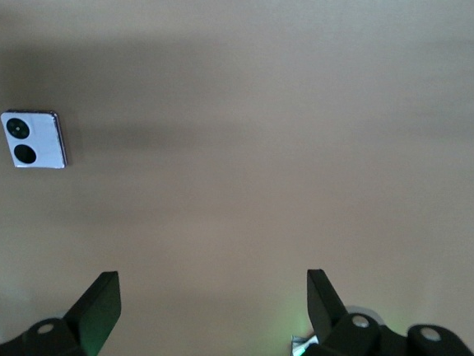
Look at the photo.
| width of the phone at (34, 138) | 7.8 centimetres |
